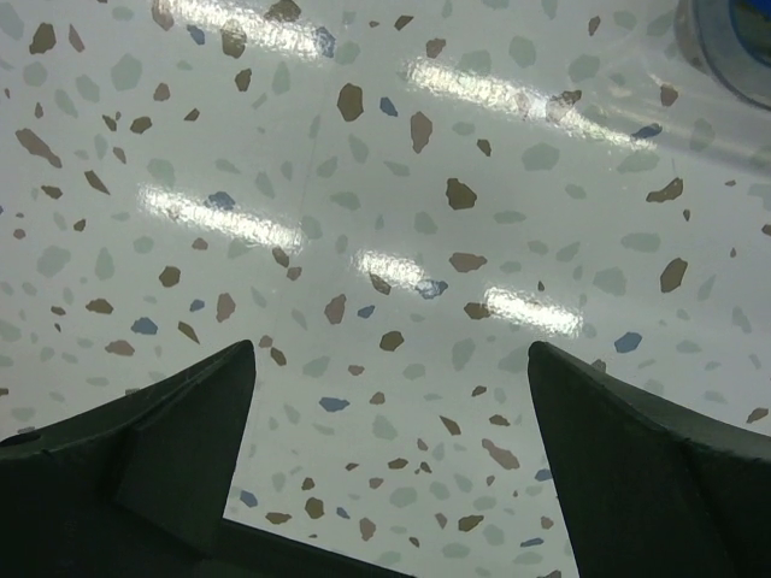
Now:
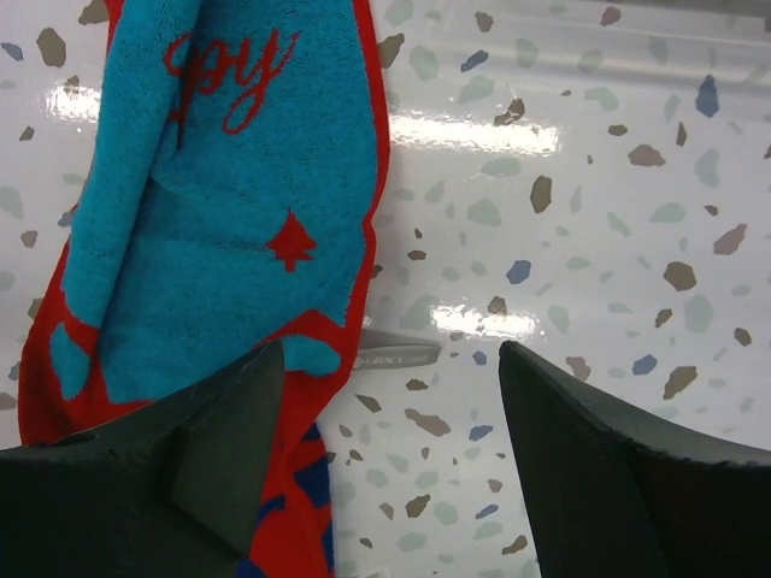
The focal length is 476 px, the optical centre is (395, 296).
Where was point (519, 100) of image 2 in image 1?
[680, 180]
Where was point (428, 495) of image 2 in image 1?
[482, 517]
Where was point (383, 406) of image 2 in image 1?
[463, 432]
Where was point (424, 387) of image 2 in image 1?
[506, 424]
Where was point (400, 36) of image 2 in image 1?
[577, 93]
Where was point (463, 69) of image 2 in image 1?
[632, 138]
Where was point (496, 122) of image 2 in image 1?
[650, 198]
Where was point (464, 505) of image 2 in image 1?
[513, 533]
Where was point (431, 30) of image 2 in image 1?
[611, 93]
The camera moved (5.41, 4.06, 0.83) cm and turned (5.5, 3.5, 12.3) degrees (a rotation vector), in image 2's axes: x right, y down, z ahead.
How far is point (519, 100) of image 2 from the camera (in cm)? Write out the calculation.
In image 1: (680, 180)
Lens distortion: small
Without the rotation = (680, 180) rotated by (-5.5, -3.5, -12.3) degrees = (612, 179)
Parallax in x = 612 - 519 = 93 px
Pixels from centre = 612 - 395 = 217 px
Depth = (focal length · move right - pixels from centre · move ahead) / parallax = (476 · 5.41 - 217 · 0.83) / 93 = (2575.16 - 180.11) / 93 = 2395.05 / 93 = 25.8 cm
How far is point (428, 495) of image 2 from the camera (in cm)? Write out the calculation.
In image 1: (482, 517)
Lens distortion: small
Without the rotation = (482, 517) rotated by (-5.5, -3.5, -12.3) degrees = (507, 550)
Parallax in x = 507 - 428 = 79 px
Pixels from centre = 507 - 395 = 112 px
Depth = (focal length · move right - pixels from centre · move ahead) / parallax = (476 · 5.41 - 112 · 0.83) / 79 = (2575.16 - 92.96) / 79 = 2482.2 / 79 = 31.4 cm
